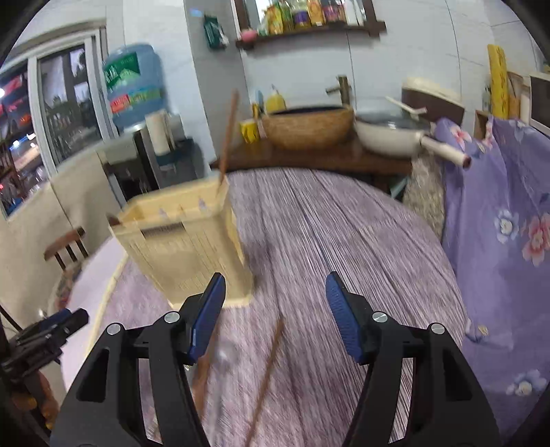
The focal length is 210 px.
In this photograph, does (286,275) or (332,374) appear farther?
(286,275)

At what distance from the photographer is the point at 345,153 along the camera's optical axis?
2.246 feet

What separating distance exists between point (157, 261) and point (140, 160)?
688mm

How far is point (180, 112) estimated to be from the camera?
81.7cm

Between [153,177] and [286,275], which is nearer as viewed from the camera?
[286,275]

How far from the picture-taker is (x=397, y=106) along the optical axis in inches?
31.58

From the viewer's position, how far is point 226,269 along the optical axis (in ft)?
0.748

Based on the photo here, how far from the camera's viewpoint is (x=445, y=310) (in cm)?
19.3

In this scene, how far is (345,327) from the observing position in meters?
0.081

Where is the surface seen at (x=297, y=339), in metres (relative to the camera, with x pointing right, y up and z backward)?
(0.026, -0.137, -0.220)

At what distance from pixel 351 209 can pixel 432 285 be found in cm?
22.4

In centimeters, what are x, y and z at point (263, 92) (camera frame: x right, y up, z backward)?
(-7.0, 71.5, -101.4)

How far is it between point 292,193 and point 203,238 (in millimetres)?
334

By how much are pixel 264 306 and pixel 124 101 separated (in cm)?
93.0

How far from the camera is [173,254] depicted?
0.207 metres

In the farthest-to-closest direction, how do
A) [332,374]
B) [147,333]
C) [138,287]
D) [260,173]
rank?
[260,173], [138,287], [332,374], [147,333]

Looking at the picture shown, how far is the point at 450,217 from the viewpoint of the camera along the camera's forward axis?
1.598 ft

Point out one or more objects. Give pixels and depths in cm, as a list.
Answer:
- table (343, 240): 34.3 cm
